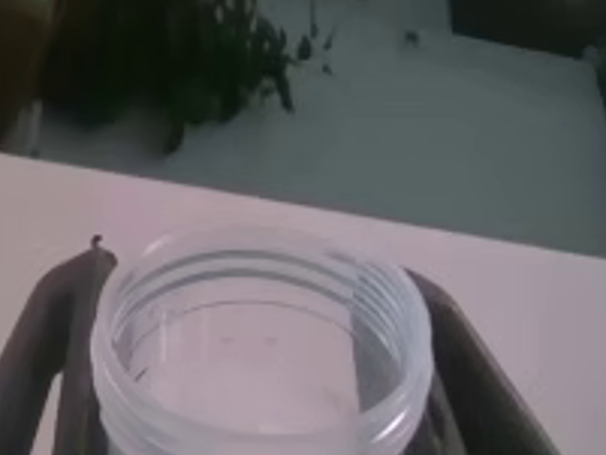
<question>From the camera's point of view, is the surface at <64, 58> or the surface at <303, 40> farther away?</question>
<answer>surface at <303, 40></answer>
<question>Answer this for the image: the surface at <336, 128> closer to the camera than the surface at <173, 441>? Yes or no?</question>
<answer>No.</answer>
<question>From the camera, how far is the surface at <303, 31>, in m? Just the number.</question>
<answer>4.90</answer>
